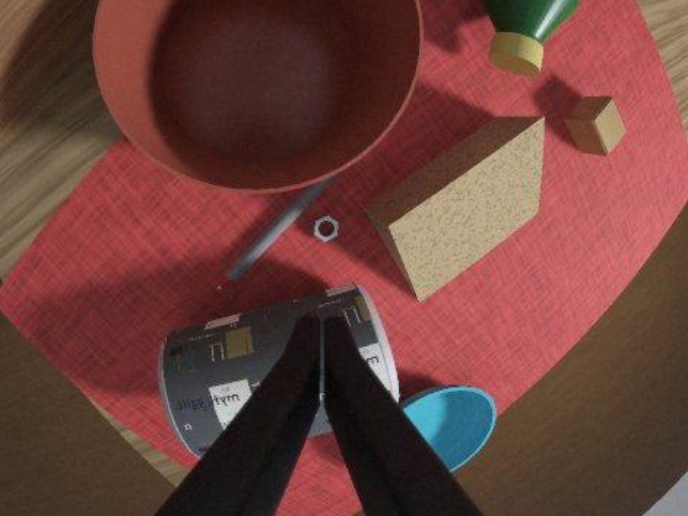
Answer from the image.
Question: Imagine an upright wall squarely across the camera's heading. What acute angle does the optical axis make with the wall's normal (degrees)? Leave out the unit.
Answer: 68

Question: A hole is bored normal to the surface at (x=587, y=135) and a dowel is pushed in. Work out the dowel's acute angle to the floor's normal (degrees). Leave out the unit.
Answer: 90

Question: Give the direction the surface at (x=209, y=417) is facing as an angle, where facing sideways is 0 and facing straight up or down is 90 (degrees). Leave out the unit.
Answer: 74

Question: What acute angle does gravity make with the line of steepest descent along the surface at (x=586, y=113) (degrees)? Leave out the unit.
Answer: 0

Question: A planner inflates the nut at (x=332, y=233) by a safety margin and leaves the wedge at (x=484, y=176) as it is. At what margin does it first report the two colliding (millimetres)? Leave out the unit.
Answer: 17

